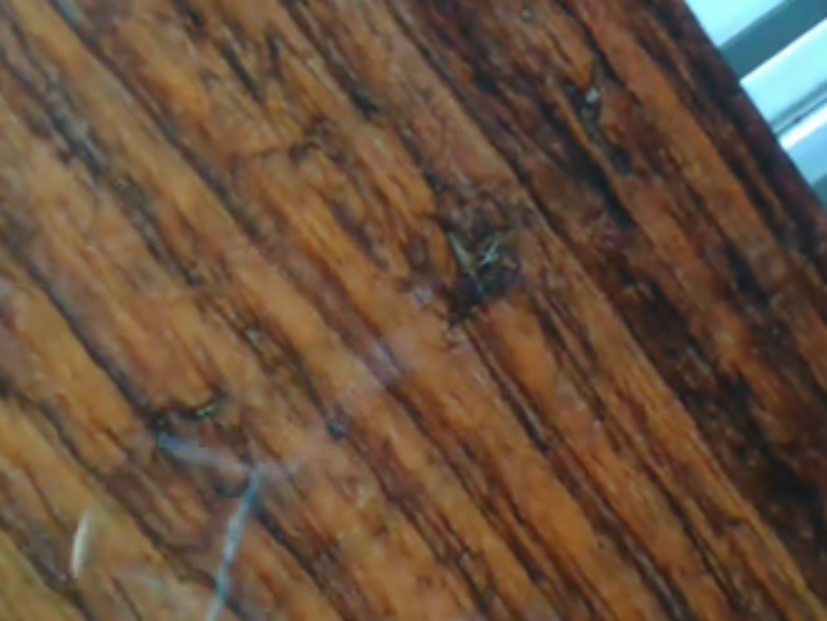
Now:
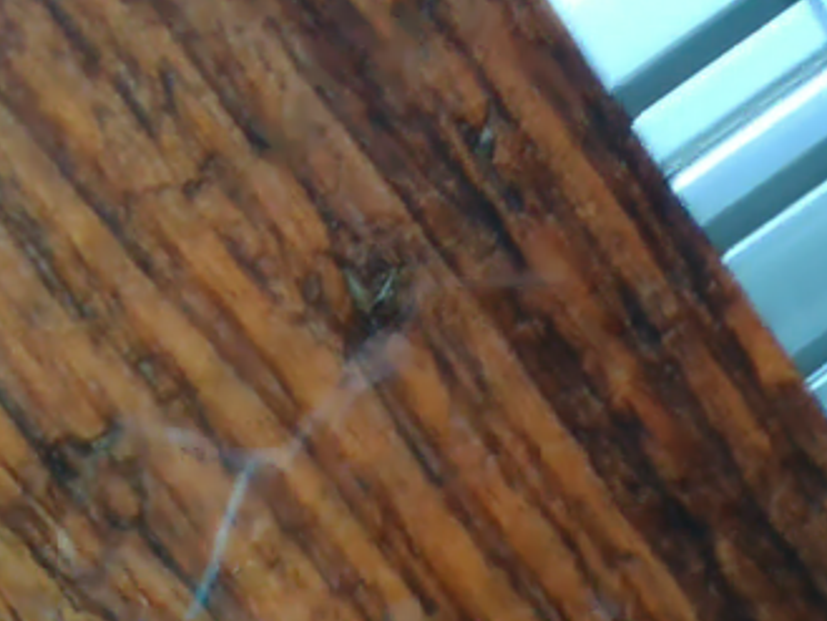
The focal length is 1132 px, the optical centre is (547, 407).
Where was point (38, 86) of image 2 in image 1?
[144, 51]
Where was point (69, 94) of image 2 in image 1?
[174, 58]
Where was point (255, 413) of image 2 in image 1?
[360, 379]
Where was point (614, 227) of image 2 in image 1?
[721, 187]
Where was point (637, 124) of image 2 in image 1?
[745, 82]
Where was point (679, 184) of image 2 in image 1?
[788, 142]
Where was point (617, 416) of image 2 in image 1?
[724, 379]
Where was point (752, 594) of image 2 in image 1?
out of view
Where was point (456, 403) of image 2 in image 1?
[562, 368]
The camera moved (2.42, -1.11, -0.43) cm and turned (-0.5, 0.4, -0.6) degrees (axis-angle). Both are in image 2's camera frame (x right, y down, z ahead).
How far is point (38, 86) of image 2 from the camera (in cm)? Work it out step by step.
Match in image 1: (144, 51)
Lens distortion: small
With the camera's turn undone = (144, 51) rotated by (0.5, -0.4, 0.6) degrees = (138, 35)
Shift in x = 138 - 38 = 100 px
Pixels from centre = 138 - 547 = -409 px
Depth = (focal length * move right - pixels from centre * move ahead) / shift = (1132 * 2.42 - (-409) * (-0.43)) / 100 = (2739.44 - 175.87) / 100 = 2563.57 / 100 = 25.6 cm
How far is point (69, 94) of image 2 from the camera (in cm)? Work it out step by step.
Match in image 1: (174, 58)
Lens distortion: small
With the camera's turn undone = (174, 58) rotated by (0.5, -0.4, 0.6) degrees = (168, 42)
Shift in x = 168 - 69 = 99 px
Pixels from centre = 168 - 547 = -379 px
Depth = (focal length * move right - pixels from centre * move ahead) / shift = (1132 * 2.42 - (-379) * (-0.43)) / 99 = (2739.44 - 162.97) / 99 = 2576.47 / 99 = 26.0 cm
